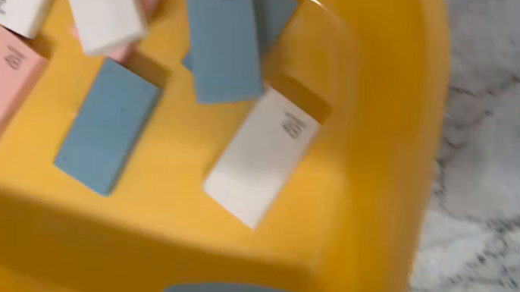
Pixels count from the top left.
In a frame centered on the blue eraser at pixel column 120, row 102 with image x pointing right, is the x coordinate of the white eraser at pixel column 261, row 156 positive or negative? Positive
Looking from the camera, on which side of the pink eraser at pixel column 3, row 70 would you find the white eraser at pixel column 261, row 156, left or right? Right
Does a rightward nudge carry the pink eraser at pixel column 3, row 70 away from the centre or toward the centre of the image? Toward the centre
